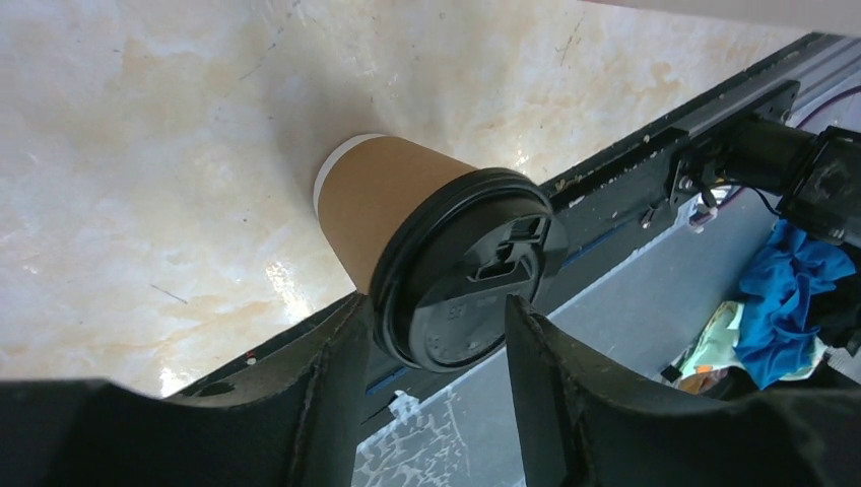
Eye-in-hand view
Query: Does the round black lid lie left or right of the jaws?
Result: Right, no doubt.
